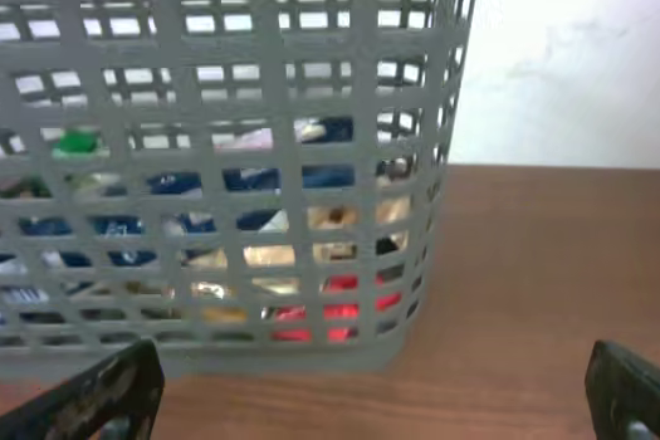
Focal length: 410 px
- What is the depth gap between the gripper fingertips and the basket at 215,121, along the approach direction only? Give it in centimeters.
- Ignoring sideways offset, the basket at 215,121 is ahead of the fingertips along the gripper's pointing direction by 10 cm.
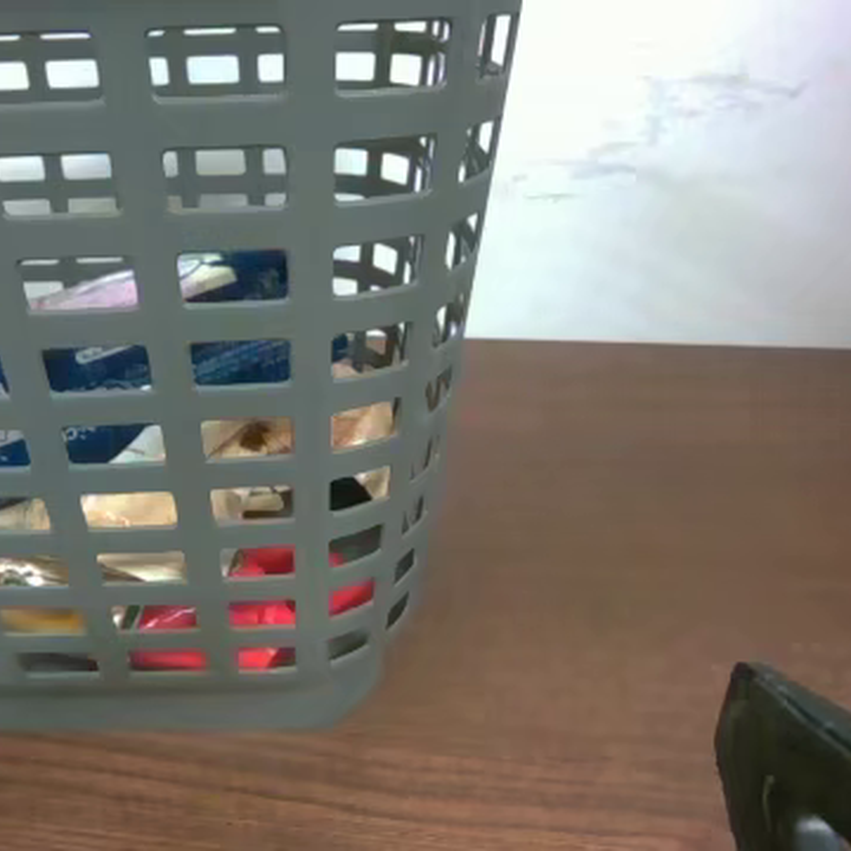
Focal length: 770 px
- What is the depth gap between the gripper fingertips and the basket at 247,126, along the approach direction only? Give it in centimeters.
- Ignoring sideways offset, the basket at 247,126 is ahead of the fingertips along the gripper's pointing direction by 9 cm.
